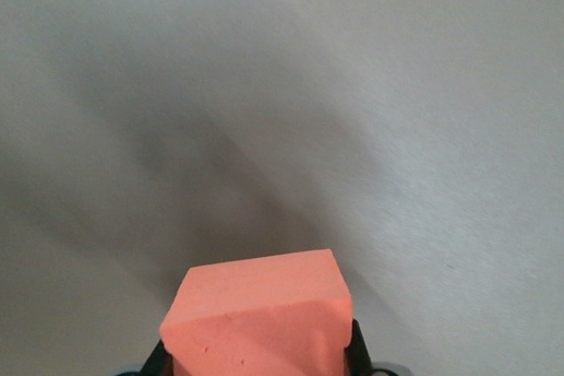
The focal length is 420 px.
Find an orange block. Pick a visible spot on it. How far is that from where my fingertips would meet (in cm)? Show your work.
Where the fingertips would meet: pixel (265, 338), depth: about 16.4 cm
Orange block: pixel (254, 330), depth: about 13.0 cm
Forward = object depth - fingertip depth = 13.0 - 16.4 = -3.4 cm
Right of the fingertips: about -0.1 cm
Down from the fingertips: about -1.5 cm
Total distance = sqrt(forward^2 + right^2 + down^2) = sqrt((-3.4)^2 + (-0.1)^2 + (-1.5)^2) = 3.7 cm
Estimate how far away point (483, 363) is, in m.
0.209
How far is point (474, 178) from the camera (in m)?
0.201
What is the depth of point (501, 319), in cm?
20.7
